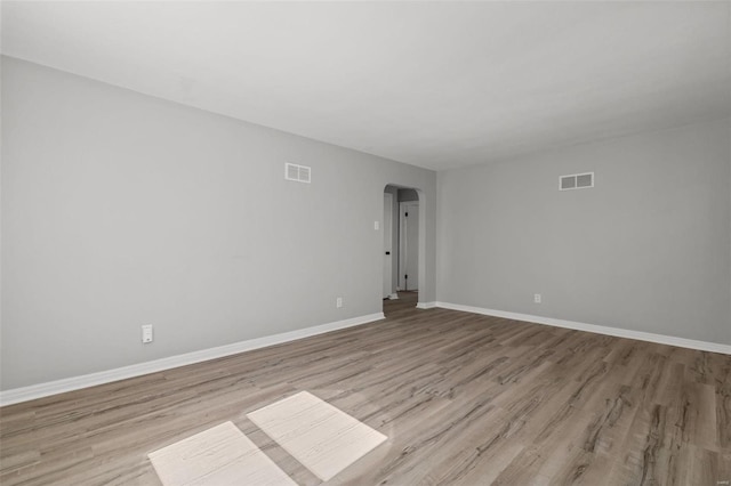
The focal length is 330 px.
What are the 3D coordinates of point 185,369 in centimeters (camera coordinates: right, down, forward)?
(-164, 115, 304)

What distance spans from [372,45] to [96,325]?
3019 millimetres

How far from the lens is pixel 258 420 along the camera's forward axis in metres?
2.16

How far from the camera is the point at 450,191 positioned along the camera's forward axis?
599 cm

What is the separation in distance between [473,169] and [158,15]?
4825 mm

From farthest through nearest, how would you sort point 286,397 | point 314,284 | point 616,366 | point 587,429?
point 314,284
point 616,366
point 286,397
point 587,429

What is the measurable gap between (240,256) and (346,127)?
1.85 meters

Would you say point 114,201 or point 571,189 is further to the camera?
point 571,189

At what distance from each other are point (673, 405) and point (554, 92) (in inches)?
102

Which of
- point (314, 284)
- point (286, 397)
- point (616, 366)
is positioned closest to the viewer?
point (286, 397)

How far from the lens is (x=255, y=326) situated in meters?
3.66

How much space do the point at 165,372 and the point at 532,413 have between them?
2990mm

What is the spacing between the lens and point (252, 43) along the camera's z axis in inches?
87.3

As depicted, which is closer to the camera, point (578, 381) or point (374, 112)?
point (578, 381)

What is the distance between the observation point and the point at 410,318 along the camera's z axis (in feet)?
16.8

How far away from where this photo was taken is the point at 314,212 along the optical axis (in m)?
4.23

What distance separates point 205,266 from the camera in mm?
3301

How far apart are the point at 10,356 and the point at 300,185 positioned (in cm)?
287

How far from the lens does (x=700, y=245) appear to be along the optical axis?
12.1 feet

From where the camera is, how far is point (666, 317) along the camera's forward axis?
3891mm

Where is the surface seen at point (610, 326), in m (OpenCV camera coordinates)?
(3.13, 1.07, 4.27)

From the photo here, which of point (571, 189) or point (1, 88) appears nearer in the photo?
point (1, 88)

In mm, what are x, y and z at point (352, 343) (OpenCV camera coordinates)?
(-151, 1160, 3830)
